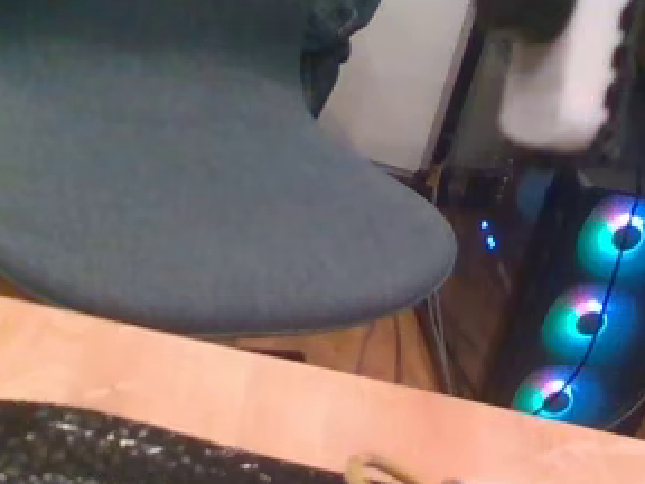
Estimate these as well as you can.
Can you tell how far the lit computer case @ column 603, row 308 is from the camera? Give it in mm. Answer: 1819 millimeters.
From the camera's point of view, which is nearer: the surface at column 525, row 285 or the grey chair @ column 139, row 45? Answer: The grey chair @ column 139, row 45.
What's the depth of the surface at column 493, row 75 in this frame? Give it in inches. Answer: 88.2 inches.
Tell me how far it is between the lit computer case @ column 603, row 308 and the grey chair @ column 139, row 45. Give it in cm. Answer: 70.2 centimeters.
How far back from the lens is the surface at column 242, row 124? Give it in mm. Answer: 1566 millimeters.
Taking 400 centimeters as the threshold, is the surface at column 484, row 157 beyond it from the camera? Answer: No.
